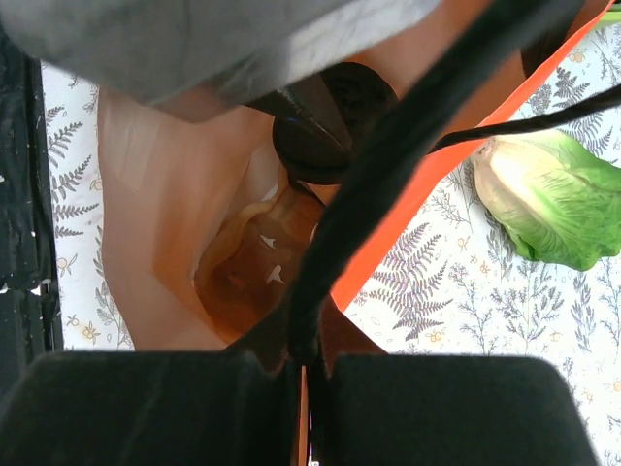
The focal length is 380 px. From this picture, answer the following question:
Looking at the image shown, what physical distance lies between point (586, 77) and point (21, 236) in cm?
64.8

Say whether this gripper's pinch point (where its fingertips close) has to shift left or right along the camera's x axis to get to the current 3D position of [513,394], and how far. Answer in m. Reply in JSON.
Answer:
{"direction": "right", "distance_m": 0.019}

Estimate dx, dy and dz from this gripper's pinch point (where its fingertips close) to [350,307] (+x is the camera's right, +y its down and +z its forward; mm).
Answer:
(42, 52, 240)

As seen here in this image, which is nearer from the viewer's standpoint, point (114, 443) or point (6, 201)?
point (114, 443)

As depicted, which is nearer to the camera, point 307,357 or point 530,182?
point 307,357

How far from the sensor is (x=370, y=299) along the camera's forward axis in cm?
39.4

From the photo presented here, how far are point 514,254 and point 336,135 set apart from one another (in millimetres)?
352

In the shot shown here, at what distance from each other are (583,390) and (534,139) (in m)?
0.320

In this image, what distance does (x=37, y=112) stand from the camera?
325 mm

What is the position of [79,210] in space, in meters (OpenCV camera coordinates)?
(-0.202, -0.024, 0.329)

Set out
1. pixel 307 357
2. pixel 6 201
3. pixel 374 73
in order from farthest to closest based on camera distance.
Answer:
pixel 6 201 > pixel 374 73 > pixel 307 357

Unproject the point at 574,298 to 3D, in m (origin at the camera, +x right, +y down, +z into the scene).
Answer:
(0.323, 0.075, 0.462)

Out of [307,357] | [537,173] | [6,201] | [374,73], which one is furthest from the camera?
[537,173]

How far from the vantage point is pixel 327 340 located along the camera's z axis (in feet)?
0.285

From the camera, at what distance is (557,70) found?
18.35 inches

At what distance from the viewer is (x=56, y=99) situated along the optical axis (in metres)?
0.327

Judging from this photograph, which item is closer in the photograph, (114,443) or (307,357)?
(114,443)

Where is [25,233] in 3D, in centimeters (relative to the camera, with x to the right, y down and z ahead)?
(-24.3, -0.3, 32.1)

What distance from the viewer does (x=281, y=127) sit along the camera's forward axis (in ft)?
0.808

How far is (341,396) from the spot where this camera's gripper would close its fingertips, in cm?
11.5

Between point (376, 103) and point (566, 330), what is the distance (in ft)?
1.296

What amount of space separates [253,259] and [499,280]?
286 mm

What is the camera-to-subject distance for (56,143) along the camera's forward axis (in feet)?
1.068

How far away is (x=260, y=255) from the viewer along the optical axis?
33.3cm

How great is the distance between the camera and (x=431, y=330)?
41.1 centimetres

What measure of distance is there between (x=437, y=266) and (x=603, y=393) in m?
0.282

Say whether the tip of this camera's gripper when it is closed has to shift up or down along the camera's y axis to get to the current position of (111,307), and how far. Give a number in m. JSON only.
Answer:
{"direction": "down", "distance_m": 0.042}
